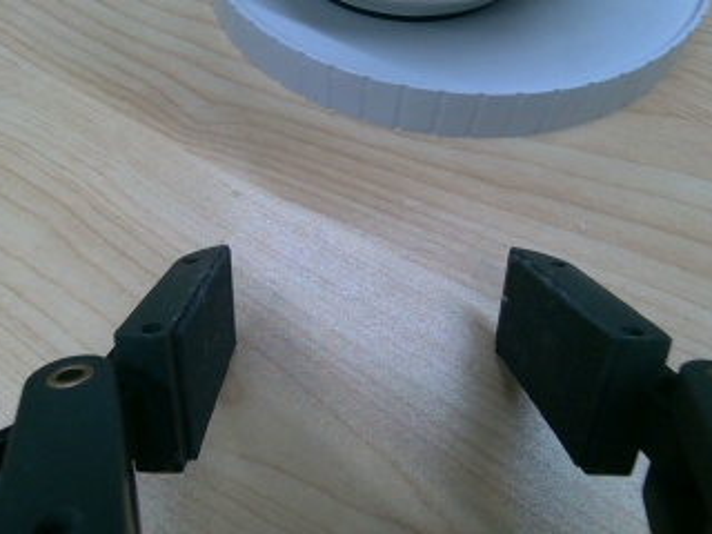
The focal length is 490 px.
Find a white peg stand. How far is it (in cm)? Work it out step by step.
Location: (523, 67)
Edges: (259, 68), (666, 68)
Apparent size = 666 - 259 = 407 px
Actual size ~ 11.9 cm
Depth = focal length * actual size / apparent size = 490 * 11.9 / 407 = 14.3 cm
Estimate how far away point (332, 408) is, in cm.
10.0
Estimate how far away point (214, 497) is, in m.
0.092
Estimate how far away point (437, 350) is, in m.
0.106
